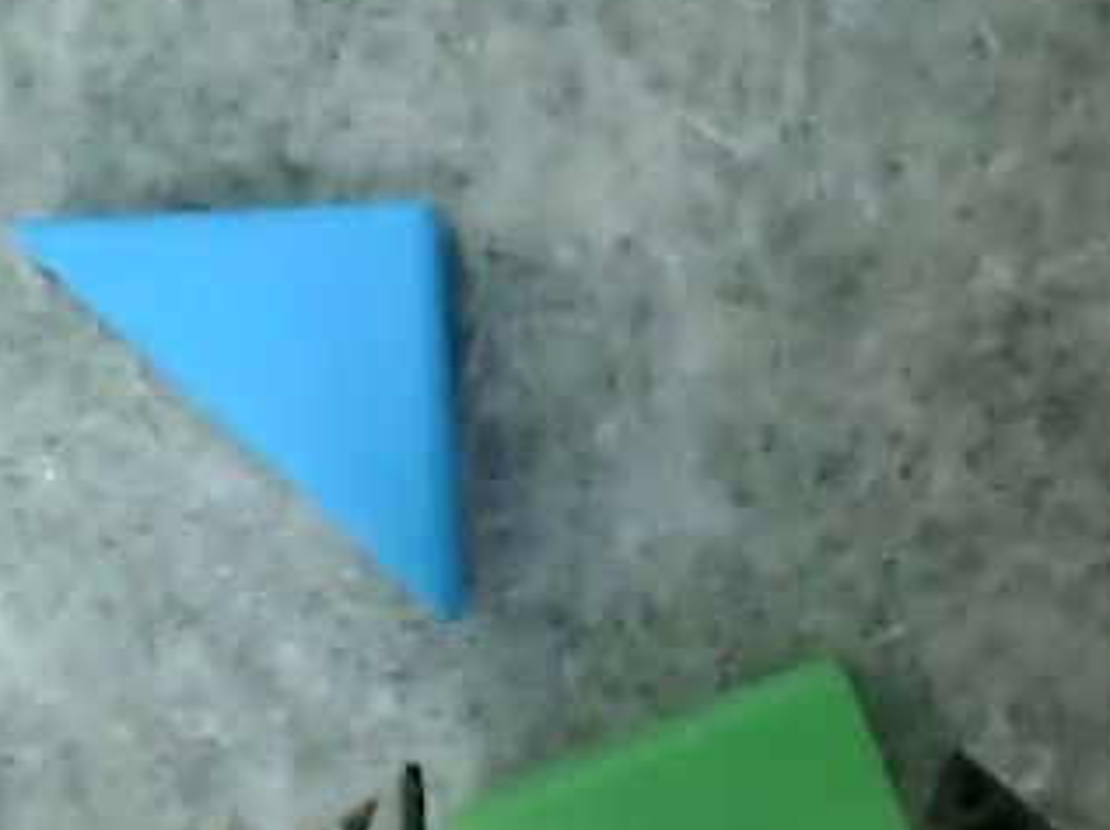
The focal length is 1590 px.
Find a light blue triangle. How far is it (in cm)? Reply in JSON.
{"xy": [295, 323], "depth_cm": 11.6}
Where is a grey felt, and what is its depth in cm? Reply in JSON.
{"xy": [824, 110], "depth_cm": 11.7}
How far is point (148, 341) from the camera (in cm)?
11.7
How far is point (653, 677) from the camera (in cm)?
13.0
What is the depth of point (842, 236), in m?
0.119
